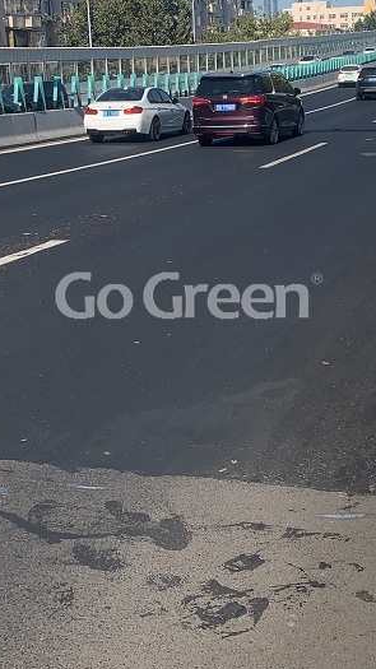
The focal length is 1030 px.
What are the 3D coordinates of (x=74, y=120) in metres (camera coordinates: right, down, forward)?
(-3.32, -6.25, 29.83)

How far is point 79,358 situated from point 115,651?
11.5 ft

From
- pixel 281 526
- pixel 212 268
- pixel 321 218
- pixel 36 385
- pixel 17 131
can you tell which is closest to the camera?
pixel 281 526

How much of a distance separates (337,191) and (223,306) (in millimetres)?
7102

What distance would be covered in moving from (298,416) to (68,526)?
175cm

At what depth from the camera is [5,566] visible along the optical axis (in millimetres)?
4118

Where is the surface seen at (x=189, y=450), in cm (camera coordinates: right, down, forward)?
(1, 58, 528)

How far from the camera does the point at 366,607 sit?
12.3ft

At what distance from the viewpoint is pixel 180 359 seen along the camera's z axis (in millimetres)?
6858

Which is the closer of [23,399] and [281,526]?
[281,526]

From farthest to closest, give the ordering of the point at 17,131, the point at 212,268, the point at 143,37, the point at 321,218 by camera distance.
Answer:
the point at 143,37, the point at 17,131, the point at 321,218, the point at 212,268

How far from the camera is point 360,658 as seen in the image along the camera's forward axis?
3.46 meters

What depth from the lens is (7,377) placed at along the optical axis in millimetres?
6473

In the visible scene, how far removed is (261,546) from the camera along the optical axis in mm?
4243

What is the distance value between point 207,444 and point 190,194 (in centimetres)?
988

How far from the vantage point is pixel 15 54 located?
35545mm

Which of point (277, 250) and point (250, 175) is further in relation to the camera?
point (250, 175)

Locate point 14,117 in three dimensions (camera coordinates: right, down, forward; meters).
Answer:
(-4.54, -5.66, 26.69)

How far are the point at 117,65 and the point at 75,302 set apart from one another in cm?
3965

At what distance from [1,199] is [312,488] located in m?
10.7

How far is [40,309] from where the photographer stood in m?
8.16

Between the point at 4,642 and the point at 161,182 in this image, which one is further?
the point at 161,182

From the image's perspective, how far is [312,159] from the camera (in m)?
19.6
